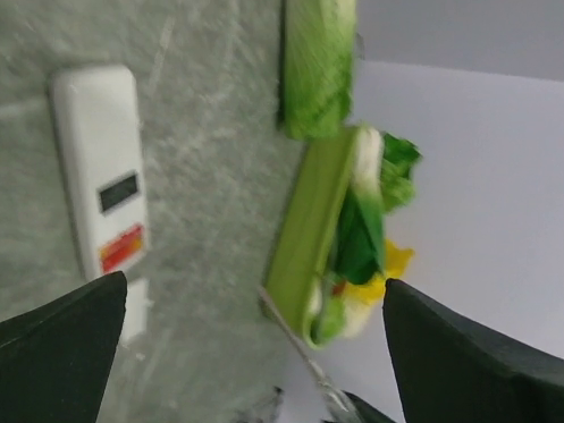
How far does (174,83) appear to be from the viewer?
1.115ft

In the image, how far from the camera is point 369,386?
83.2cm

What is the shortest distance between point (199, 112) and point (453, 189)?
62.5 centimetres

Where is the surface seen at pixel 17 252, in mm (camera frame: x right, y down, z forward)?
(-143, 22, 235)

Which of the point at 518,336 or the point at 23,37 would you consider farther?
the point at 518,336

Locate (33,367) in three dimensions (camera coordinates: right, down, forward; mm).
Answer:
(-52, 33, 90)

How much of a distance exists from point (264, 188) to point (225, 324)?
6.94 inches

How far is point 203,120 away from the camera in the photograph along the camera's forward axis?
39.1 cm

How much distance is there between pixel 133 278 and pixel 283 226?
1.095ft

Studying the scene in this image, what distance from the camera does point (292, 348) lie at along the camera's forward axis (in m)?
0.884

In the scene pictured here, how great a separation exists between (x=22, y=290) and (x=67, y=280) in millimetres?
33

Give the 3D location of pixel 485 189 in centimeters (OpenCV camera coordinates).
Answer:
(38.2, -4.0, 84.5)

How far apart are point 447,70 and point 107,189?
0.826 meters

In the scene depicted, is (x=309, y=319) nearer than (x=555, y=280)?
Yes

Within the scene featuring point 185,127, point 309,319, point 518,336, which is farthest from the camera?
point 518,336

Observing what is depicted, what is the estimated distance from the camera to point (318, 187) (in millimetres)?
645

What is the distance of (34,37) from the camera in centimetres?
22.1

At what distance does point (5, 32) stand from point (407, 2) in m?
0.712

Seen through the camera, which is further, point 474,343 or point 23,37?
point 23,37

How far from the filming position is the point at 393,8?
79.4 centimetres

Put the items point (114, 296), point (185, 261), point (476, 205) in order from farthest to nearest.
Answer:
point (476, 205), point (185, 261), point (114, 296)

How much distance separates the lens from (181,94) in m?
0.351

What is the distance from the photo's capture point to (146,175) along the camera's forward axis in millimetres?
330
